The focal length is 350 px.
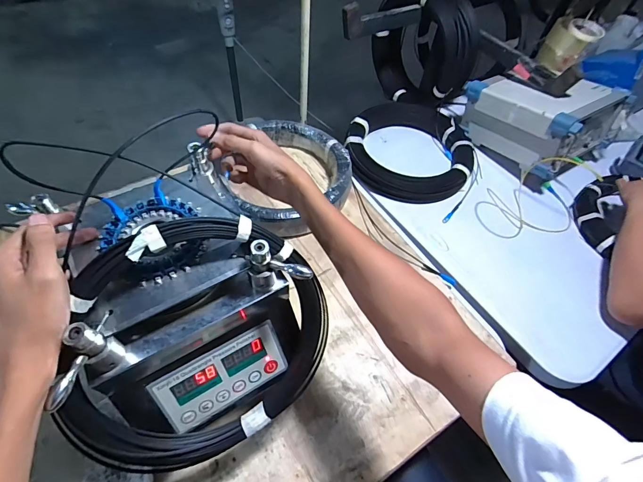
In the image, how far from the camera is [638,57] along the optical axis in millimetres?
1044

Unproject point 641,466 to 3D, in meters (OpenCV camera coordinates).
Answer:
(0.192, 0.136, 0.209)

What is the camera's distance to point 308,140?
2.803ft

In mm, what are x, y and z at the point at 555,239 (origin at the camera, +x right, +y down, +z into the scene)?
(549, -4, 821)

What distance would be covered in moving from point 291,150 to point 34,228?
0.64m

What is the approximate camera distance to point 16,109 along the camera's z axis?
2.05 meters

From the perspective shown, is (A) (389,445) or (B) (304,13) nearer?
(A) (389,445)

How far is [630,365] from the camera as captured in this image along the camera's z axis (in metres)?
0.83

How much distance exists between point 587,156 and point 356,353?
3.011ft

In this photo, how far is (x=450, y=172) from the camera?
2.758 feet

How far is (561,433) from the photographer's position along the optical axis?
0.24m

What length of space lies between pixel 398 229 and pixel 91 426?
626 mm

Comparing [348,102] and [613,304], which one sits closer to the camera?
[613,304]

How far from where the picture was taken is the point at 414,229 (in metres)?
0.80

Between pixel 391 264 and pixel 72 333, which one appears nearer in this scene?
pixel 72 333

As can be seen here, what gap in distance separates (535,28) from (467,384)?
1816 mm

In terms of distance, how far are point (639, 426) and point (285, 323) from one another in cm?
97.5

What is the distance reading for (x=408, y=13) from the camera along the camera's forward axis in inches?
35.01

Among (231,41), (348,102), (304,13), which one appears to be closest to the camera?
(304,13)

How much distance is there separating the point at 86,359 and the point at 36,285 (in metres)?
0.08

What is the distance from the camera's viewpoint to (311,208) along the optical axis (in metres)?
0.43

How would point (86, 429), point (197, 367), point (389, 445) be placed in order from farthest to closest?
point (389, 445)
point (197, 367)
point (86, 429)

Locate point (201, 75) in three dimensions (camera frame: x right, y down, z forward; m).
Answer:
(-0.812, -1.117, 2.351)
